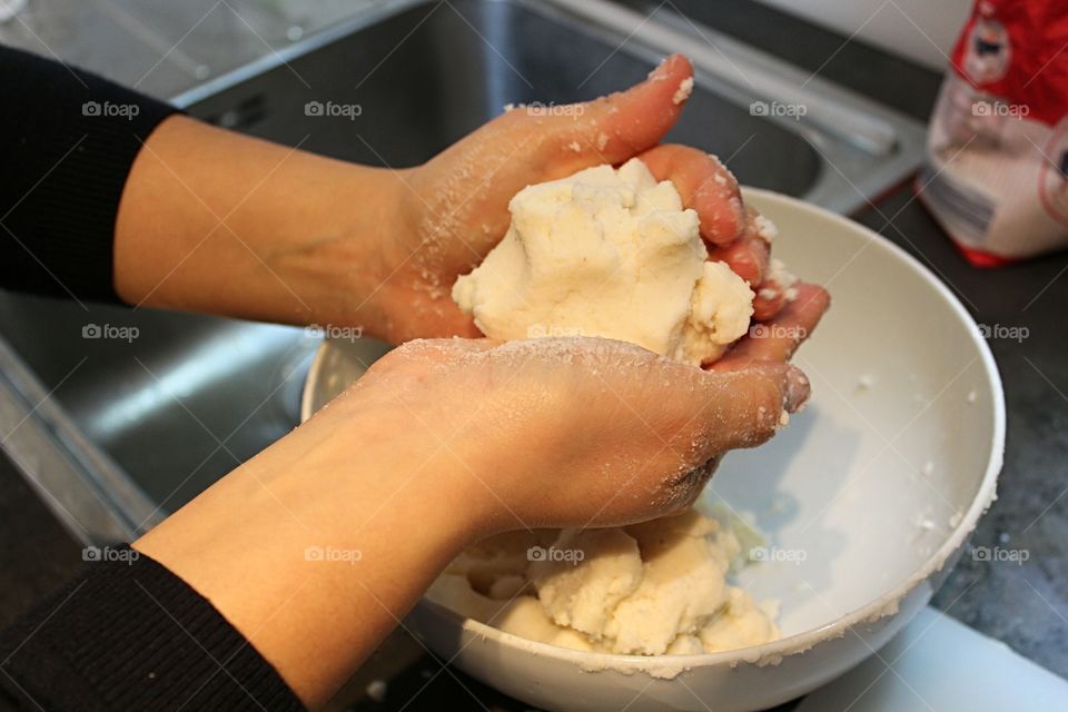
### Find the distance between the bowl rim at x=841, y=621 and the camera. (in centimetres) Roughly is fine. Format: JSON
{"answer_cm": 46}

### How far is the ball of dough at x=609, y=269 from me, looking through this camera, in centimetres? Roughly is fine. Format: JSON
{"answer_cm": 51}

